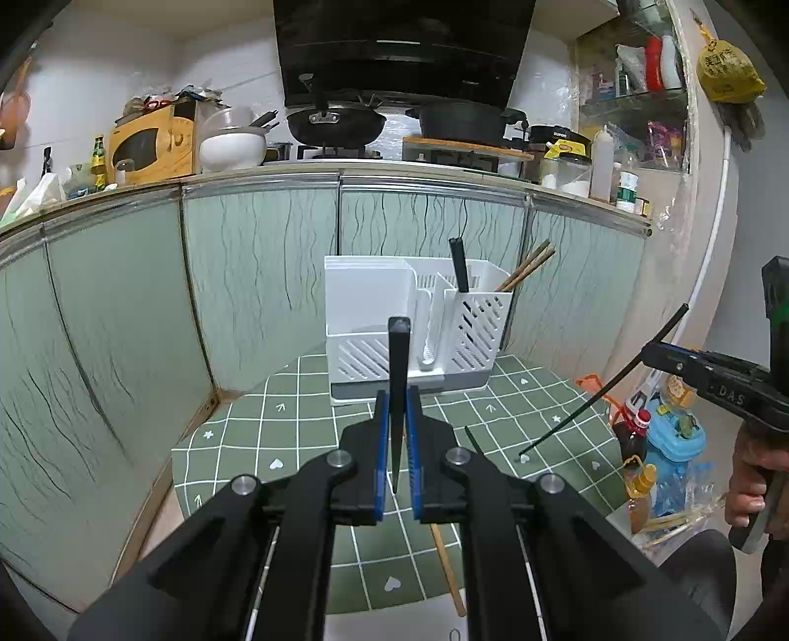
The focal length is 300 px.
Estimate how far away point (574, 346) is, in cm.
80.7
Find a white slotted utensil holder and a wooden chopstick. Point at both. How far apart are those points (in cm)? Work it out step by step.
White slotted utensil holder: at (456, 330), depth ≈ 38.5 cm
Wooden chopstick: at (442, 551), depth ≈ 22.3 cm
Offset in the image plane ≈ 20.6 cm
Depth offset = 38.5 - 22.3 = 16.2 cm
Straight-line distance = √(offset in the image plane² + depth offset²) = √(20.6² + 16.2²) = 26.2 cm
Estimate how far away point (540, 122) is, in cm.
98.1
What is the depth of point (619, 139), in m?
0.752
